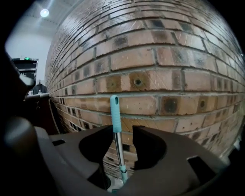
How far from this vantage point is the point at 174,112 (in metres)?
0.114

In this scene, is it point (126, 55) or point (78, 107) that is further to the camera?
point (78, 107)

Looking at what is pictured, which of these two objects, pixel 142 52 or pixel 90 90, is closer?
pixel 142 52

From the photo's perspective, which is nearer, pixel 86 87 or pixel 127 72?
pixel 127 72

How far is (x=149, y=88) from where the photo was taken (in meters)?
0.127

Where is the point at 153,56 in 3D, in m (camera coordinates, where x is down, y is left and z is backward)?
(-0.097, -0.072, -0.110)

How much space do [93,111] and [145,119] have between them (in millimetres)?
186

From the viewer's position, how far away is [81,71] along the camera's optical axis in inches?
7.62

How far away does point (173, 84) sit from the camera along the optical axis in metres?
0.107

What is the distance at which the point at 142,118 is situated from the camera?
145mm

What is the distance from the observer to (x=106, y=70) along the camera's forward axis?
0.513ft

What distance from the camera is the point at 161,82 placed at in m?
0.116

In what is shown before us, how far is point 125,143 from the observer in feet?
0.588

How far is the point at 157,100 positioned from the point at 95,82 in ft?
0.619

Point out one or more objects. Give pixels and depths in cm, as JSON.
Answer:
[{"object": "brick wall", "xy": [153, 57], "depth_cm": 11.1}]

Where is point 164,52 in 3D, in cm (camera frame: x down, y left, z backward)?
(-10.7, -9.7, -9.9)

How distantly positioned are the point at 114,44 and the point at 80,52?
17.0 centimetres

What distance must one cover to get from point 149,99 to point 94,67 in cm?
19.2
